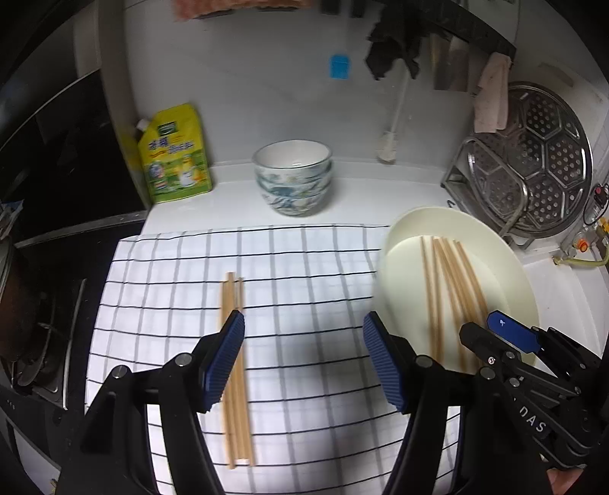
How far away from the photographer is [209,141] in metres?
0.368

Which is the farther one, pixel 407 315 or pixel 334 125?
pixel 334 125

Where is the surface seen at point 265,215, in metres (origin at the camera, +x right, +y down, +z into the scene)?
(-0.064, -0.066, 0.383)

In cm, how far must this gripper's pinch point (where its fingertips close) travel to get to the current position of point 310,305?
16.3

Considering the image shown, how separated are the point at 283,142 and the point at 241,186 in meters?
0.124

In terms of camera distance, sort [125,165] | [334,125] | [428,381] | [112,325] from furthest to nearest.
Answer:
[334,125], [125,165], [112,325], [428,381]

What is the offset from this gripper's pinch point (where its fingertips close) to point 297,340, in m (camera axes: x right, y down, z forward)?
(-0.007, 0.066, 0.131)

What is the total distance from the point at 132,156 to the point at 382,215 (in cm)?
46.3

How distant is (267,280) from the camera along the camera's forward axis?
0.306 metres

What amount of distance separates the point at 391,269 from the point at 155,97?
0.473m

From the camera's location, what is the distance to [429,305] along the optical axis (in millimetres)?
274

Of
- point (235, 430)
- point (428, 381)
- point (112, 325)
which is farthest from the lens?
point (112, 325)

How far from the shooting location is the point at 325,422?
0.672 ft

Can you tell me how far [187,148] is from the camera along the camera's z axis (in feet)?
1.133

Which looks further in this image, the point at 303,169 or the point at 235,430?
the point at 303,169

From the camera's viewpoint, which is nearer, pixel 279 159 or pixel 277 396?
pixel 277 396

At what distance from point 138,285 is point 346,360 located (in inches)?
11.91

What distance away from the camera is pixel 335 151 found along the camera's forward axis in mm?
426

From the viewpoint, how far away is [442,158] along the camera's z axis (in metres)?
0.453

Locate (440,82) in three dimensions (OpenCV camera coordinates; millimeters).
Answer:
(249, -314, 280)

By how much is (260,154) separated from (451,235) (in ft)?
1.125

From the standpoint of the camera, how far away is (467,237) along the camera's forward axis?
0.330 metres

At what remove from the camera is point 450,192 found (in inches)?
18.59

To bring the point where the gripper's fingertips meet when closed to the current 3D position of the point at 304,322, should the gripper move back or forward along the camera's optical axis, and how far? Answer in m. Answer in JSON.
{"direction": "forward", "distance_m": 0.145}

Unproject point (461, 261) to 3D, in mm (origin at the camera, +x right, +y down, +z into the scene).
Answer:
(260, 10, 321)

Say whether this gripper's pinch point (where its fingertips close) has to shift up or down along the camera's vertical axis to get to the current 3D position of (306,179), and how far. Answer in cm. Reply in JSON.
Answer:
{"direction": "up", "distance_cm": 13.7}

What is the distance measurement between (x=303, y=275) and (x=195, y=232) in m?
0.178
